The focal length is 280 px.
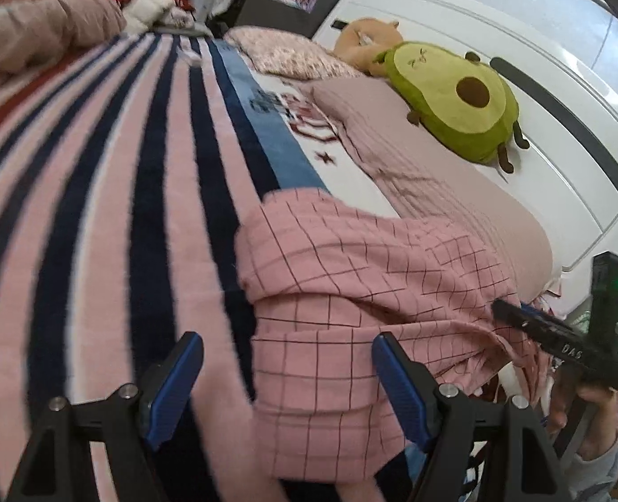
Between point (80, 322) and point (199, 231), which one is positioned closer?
point (80, 322)

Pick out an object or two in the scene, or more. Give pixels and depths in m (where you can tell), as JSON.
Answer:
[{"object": "pink checked pants", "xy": [358, 292], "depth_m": 0.138}, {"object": "green avocado plush", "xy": [455, 100], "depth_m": 0.484}, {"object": "ribbed pink pillow", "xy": [460, 194], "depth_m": 0.348}, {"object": "striped blanket", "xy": [67, 211], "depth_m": 0.160}, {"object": "white headboard", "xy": [535, 73]}]

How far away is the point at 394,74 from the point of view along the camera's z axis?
0.556 metres

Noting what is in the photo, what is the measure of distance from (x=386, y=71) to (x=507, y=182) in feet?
1.328

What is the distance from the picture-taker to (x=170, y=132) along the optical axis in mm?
295

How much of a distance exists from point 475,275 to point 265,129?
0.353m

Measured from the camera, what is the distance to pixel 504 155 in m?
0.497

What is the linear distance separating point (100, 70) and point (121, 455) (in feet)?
2.227

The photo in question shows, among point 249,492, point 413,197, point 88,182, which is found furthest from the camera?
point 413,197

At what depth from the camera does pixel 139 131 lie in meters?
0.271

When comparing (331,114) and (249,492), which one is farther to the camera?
(331,114)

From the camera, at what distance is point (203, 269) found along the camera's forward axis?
19.0 centimetres

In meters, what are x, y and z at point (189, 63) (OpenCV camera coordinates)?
(-0.291, -0.485, 0.527)

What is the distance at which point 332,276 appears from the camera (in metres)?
0.140

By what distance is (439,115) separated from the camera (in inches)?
19.93

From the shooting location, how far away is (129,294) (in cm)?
15.0

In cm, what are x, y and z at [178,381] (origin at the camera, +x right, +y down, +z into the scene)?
(-4.4, 4.4, 7.8)

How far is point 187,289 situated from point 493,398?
1.062ft
